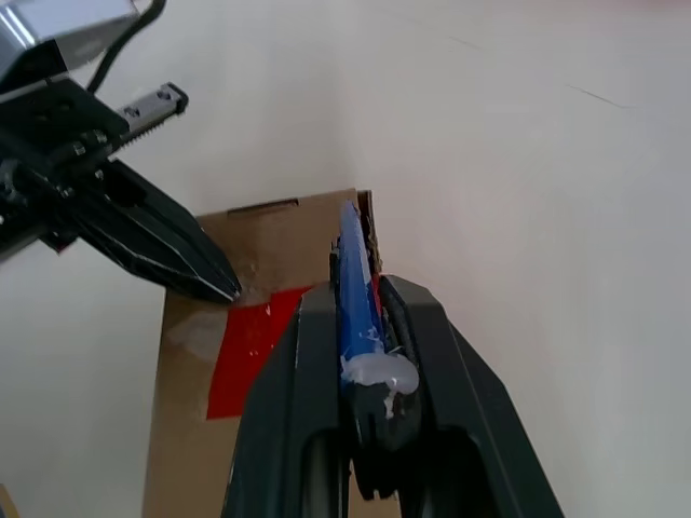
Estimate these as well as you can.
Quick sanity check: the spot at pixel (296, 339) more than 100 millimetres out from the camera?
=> No.
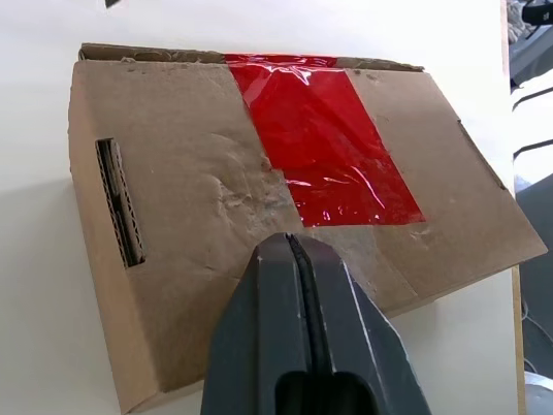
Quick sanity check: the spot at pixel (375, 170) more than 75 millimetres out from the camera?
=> Yes.
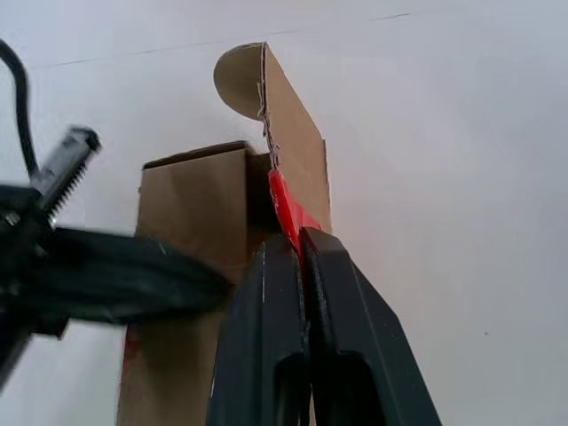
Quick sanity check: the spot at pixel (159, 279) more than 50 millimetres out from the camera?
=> Yes.
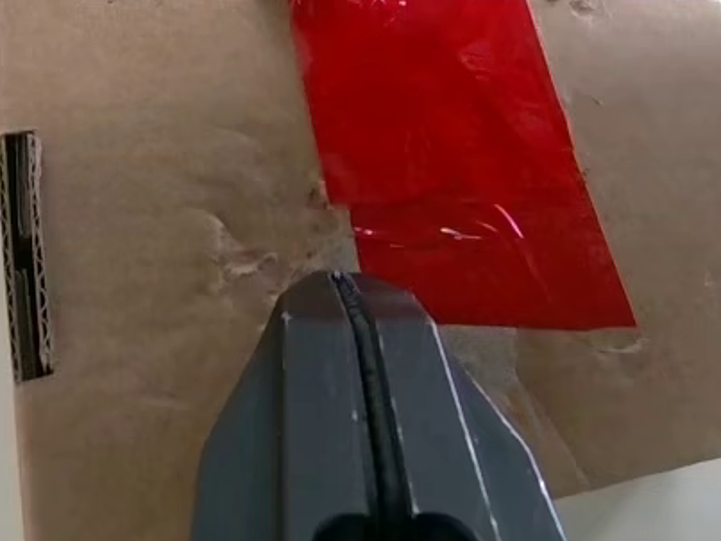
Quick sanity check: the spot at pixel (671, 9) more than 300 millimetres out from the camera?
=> No.
